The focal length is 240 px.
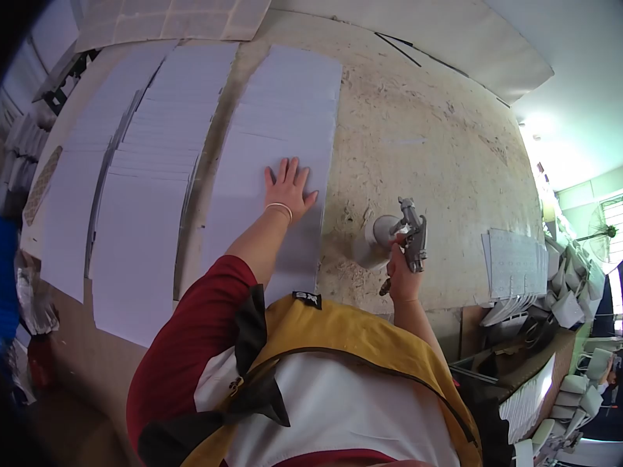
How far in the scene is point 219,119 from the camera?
0.580m

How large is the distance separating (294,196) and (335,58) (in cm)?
61.0

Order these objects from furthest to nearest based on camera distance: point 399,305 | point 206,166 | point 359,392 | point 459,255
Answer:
1. point 459,255
2. point 206,166
3. point 399,305
4. point 359,392

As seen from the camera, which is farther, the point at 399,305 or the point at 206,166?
the point at 206,166

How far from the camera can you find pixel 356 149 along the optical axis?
2.160ft

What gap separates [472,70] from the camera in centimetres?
87.0

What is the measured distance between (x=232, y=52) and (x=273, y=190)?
55.4cm

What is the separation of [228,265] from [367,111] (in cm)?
65.5

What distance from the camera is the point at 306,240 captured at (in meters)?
0.523

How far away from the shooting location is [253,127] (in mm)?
552

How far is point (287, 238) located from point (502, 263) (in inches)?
31.38

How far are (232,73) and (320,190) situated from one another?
50.4cm

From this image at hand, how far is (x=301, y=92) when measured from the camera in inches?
24.18

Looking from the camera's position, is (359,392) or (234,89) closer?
(359,392)

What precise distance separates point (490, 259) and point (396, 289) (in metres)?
0.574

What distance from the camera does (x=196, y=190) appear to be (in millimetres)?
538

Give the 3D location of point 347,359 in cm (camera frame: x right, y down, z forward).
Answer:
(3.5, 13.2, 22.3)

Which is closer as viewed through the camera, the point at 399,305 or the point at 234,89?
the point at 399,305

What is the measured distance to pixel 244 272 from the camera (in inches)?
12.28

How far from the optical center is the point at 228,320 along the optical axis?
8.23 inches

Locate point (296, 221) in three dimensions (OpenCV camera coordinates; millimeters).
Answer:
(-33, -26, 518)

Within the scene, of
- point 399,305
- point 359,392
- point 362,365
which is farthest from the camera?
point 399,305

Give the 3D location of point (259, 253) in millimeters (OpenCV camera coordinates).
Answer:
(-87, 34, 393)
